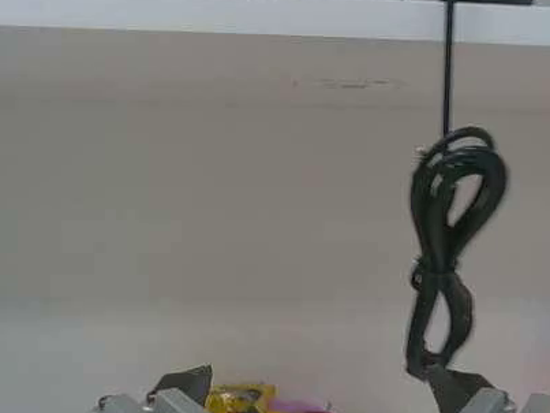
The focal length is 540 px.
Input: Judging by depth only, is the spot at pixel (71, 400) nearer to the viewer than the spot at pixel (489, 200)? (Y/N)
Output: N
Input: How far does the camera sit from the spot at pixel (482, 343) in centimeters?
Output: 51
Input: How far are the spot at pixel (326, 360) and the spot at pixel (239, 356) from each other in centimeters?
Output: 8
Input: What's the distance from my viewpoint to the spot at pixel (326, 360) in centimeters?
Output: 51
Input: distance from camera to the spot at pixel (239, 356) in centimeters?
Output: 50
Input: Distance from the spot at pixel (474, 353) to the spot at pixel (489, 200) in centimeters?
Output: 35
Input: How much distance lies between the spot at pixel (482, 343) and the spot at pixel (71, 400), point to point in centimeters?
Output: 40
